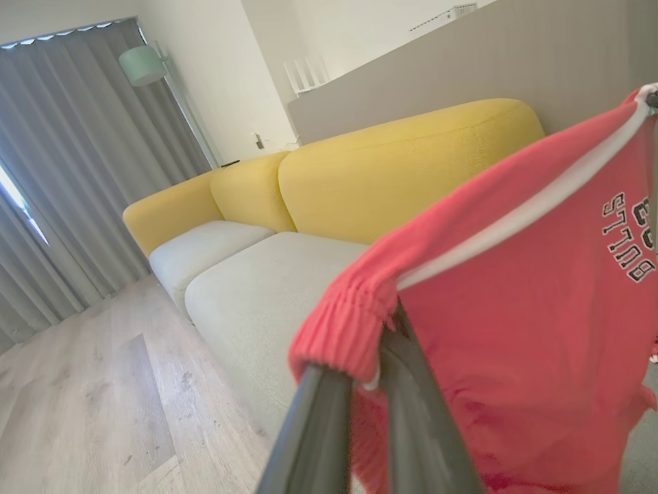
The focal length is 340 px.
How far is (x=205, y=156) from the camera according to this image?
136.04 inches

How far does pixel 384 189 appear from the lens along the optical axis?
39.75 inches

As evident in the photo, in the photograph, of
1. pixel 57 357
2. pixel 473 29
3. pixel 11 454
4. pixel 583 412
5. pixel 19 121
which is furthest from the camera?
pixel 19 121

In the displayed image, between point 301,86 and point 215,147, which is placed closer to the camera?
point 301,86

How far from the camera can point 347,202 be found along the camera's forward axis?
1206 millimetres

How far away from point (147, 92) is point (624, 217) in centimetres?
371.3

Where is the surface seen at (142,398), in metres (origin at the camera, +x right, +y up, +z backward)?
(-0.783, -0.638, -1.451)

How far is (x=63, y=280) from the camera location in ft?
9.803

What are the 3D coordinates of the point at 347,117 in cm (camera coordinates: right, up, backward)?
(8.3, 56.5, -149.1)

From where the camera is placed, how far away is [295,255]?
1.245 m

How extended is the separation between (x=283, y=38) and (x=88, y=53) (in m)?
2.126

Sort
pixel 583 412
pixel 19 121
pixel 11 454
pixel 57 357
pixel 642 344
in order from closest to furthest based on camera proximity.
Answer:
pixel 583 412
pixel 642 344
pixel 11 454
pixel 57 357
pixel 19 121

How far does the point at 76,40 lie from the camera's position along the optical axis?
287.5cm

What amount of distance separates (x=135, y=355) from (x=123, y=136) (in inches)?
83.12

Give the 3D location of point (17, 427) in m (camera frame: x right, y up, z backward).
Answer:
(-1.470, -0.853, -1.619)

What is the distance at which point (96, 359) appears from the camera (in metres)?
1.979

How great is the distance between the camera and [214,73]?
2.320 meters

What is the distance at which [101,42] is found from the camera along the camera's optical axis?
2959mm

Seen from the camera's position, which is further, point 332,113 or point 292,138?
point 292,138

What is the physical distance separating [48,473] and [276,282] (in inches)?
44.32

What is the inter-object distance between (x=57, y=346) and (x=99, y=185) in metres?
1.362

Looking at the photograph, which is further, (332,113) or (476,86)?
(332,113)

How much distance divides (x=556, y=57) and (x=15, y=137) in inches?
140.32
